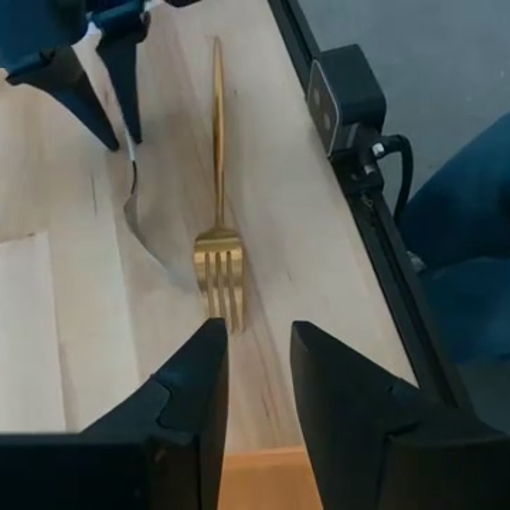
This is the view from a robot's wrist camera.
How far do the fingertips need to slide left or right to match up with the black frame rail at pixel (370,213)?
A. 8 centimeters right
B. 8 centimeters left
A
How far away along the pointing direction is the black frame rail at pixel (370,213) from the gripper fingertips?
A. 16 centimeters
B. 27 centimeters
C. 47 centimeters
A
